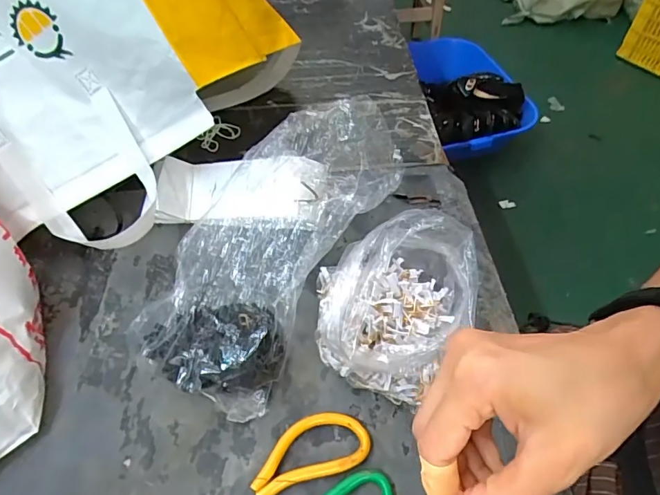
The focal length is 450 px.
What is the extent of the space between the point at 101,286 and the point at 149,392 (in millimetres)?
134

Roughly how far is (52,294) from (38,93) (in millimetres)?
208

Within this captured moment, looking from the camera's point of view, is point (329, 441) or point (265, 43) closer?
point (329, 441)

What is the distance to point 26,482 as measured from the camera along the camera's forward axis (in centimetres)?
39.0

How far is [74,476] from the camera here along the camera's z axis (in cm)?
39.0

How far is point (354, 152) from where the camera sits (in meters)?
0.425

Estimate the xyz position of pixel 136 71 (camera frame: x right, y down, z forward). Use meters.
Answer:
(-0.193, -0.176, 0.462)

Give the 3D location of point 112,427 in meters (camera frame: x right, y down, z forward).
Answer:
(-0.193, 0.160, 0.413)

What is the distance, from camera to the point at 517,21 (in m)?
1.976

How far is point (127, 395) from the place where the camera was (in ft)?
1.409

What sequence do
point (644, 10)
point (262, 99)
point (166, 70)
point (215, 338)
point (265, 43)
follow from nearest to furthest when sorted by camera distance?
point (215, 338)
point (166, 70)
point (265, 43)
point (262, 99)
point (644, 10)

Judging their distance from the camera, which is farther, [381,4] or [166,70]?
[381,4]

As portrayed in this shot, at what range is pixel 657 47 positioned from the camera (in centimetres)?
183.7

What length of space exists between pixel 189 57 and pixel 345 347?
0.328m

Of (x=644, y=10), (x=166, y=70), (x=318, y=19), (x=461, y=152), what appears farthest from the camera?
(x=644, y=10)

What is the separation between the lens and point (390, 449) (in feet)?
1.288

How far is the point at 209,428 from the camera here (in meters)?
0.410

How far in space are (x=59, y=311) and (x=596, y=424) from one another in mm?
493

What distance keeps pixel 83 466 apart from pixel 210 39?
420 millimetres

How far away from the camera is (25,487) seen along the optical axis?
0.388 m

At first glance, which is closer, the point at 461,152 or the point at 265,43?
the point at 265,43

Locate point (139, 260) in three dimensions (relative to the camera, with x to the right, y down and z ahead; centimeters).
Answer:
(-20.9, 1.5, 50.9)

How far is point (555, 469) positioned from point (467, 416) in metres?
0.042
